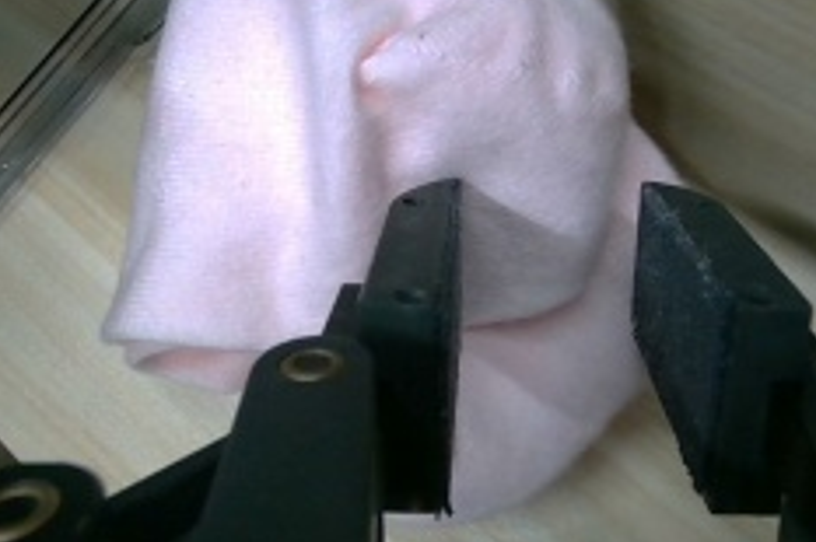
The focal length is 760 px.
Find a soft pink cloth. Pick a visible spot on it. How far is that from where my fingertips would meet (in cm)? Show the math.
Where the fingertips would meet: at (545, 256), depth ≈ 11.2 cm
Soft pink cloth: at (390, 57), depth ≈ 9.6 cm
Ahead = object depth - fingertip depth = 9.6 - 11.2 = -1.6 cm
Right of the fingertips ≈ -2.1 cm
Down from the fingertips ≈ -2.6 cm
Distance = √(ahead² + right² + down²) = √((-1.6)² + (-2.1)² + (-2.6)²) = 3.7 cm
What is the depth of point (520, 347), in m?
0.111
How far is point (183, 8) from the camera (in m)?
0.112
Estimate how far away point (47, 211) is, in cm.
16.2
